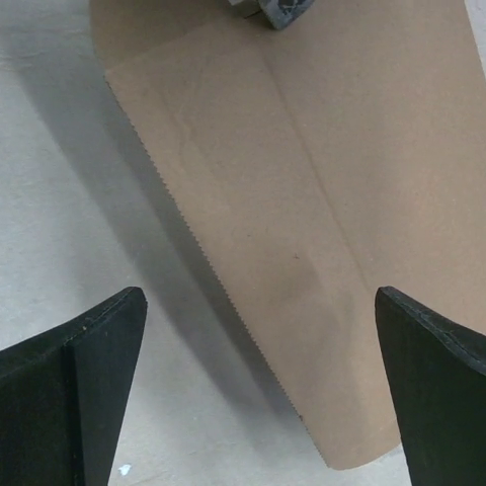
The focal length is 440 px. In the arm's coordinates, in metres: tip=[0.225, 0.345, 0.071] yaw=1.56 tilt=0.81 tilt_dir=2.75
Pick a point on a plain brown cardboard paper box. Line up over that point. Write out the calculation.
Plain brown cardboard paper box: at (319, 132)
Where the gripper would land: (250, 289)
Error right in the picture ≈ 0.026 m
Error up in the picture ≈ 0.055 m
Picture right, in the arm's axes = (cos(yaw), sin(yaw)) = (cos(1.56), sin(1.56)) = (0.011, 1.000)
Picture up, in the arm's axes = (-sin(yaw), cos(yaw)) = (-1.000, 0.011)
Move = error right · picture right + error up · picture up = 0.026 · (0.011, 1.000) + 0.055 · (-1.000, 0.011) = (-0.055, 0.027) m
Target = tip + move = (0.225, 0.345) + (-0.055, 0.027) = (0.170, 0.372) m
Distance to move = √((-0.055)² + 0.027²) = 0.061 m
Lined up to begin with (within 0.02 m)? 0.061 ≥ 0.02, so no
